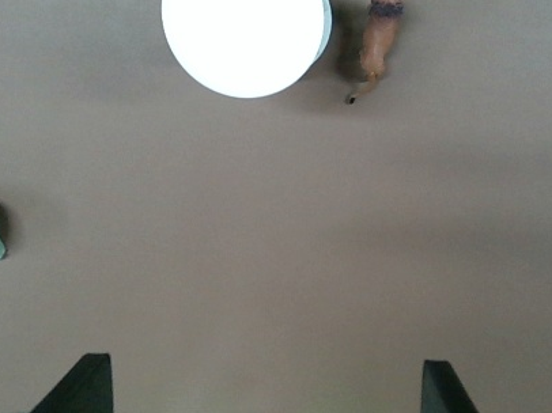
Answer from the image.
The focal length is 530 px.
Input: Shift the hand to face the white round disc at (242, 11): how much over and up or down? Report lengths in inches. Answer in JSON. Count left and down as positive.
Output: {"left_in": 1.2, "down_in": -6.7}
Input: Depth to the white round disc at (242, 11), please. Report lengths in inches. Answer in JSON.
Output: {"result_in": 14.5}
